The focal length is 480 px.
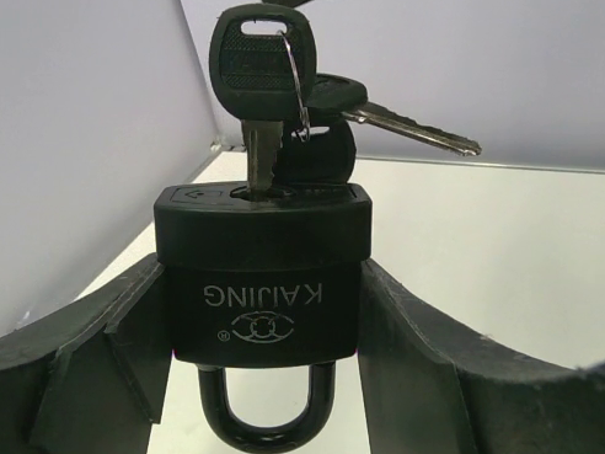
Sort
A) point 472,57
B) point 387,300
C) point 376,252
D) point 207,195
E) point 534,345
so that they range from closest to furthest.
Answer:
point 387,300, point 207,195, point 534,345, point 376,252, point 472,57

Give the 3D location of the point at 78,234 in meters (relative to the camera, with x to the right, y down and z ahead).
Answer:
(-0.294, 0.009, 0.616)

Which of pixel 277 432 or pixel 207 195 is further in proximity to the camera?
pixel 277 432

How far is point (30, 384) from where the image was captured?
2.43 inches

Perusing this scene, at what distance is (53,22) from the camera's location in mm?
542

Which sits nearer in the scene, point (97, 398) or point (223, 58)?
point (97, 398)

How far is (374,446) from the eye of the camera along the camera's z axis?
0.115 metres

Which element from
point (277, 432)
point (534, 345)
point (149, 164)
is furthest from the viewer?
point (149, 164)

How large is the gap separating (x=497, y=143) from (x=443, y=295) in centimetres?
31.8

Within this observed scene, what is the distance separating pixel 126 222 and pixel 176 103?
0.700 ft

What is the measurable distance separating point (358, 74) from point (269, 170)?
2.054 feet

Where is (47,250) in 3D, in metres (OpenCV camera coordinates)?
(-0.313, 0.029, 0.575)

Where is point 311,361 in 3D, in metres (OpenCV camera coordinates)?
(0.002, 0.036, 0.132)

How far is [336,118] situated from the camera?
5.25 inches

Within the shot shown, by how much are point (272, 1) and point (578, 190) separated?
0.556 m

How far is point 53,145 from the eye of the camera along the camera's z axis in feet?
1.857

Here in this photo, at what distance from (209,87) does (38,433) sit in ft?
2.732

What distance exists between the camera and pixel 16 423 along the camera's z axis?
0.059 meters

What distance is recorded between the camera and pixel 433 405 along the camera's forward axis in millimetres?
70

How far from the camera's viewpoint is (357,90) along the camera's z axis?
5.34 inches

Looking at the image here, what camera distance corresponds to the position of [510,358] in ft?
0.244

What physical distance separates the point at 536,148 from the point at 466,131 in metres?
0.097
